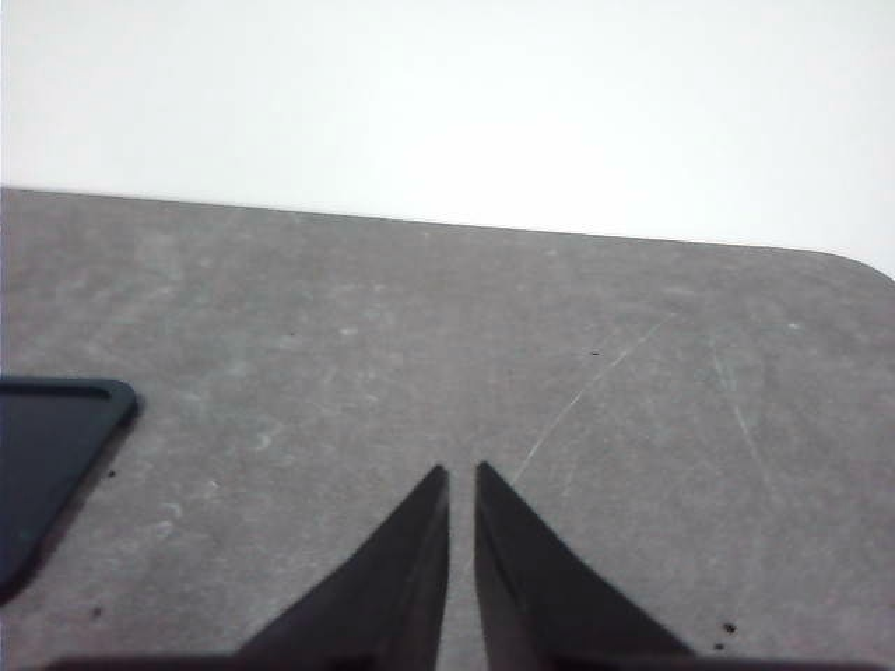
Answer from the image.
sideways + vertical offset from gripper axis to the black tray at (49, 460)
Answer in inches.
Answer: left 8.1 in and down 4.0 in
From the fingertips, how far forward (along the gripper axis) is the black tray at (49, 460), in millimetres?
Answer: about 168 mm
